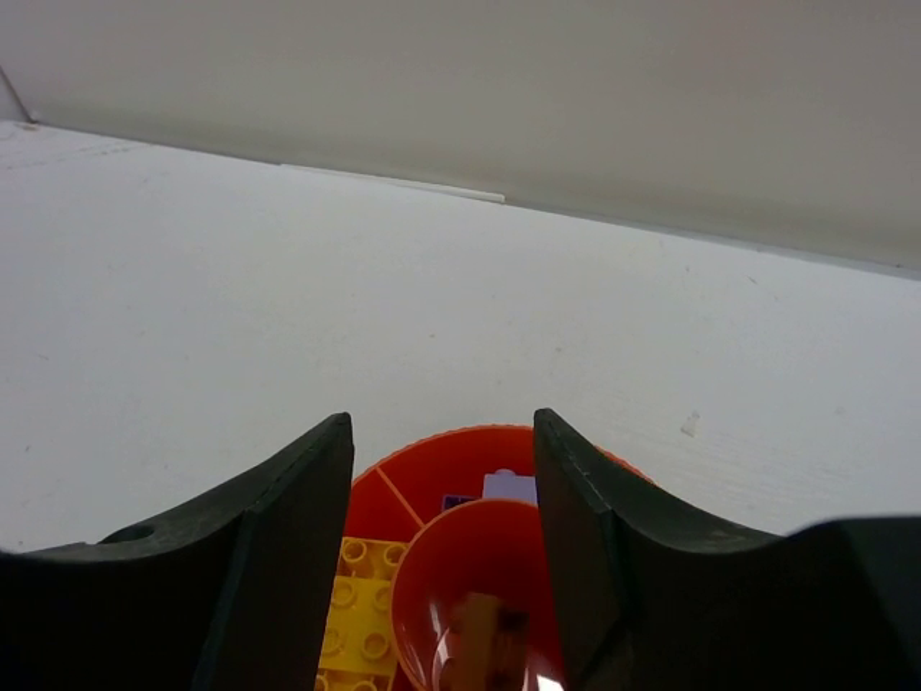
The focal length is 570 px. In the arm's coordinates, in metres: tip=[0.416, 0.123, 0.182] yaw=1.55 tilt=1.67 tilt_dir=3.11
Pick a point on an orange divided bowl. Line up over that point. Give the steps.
Orange divided bowl: pixel (484, 546)
Spot straight below the gripper: (453, 495)
Gap right in the image ≈ 0.008 m
Gap up in the image ≈ -0.010 m
Image right, in the arm's axes = (cos(yaw), sin(yaw)) = (cos(1.55), sin(1.55)) = (0.021, 1.000)
Image up, in the arm's axes = (-sin(yaw), cos(yaw)) = (-1.000, 0.021)
Move = gap right × image right + gap up × image up = 0.008 × (0.021, 1.000) + (-0.010) × (-1.000, 0.021) = (0.010, 0.008) m
Goal = tip + move = (0.416, 0.123) + (0.010, 0.008) = (0.426, 0.131) m
Distance to move = √(0.010² + 0.008²) = 0.013 m
Already lined up (within 0.02 m)? 0.013 < 0.02, so yes
